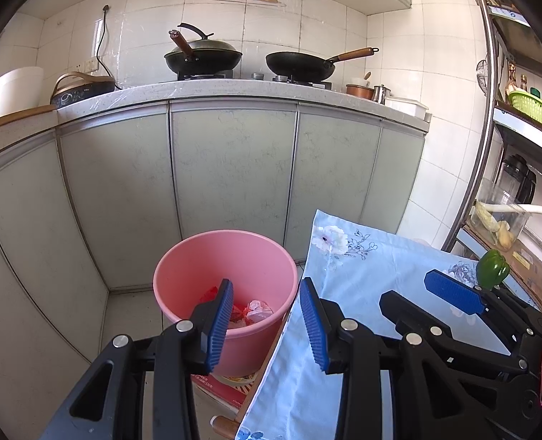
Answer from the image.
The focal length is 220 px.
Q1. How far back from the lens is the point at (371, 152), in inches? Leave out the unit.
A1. 32.4

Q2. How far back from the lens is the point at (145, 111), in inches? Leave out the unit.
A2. 19.1

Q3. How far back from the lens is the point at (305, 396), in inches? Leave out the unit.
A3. 6.8

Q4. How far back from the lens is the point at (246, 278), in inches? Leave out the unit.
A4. 17.5

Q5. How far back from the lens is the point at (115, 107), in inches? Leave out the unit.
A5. 17.0

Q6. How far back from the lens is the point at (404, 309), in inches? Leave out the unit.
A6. 4.1

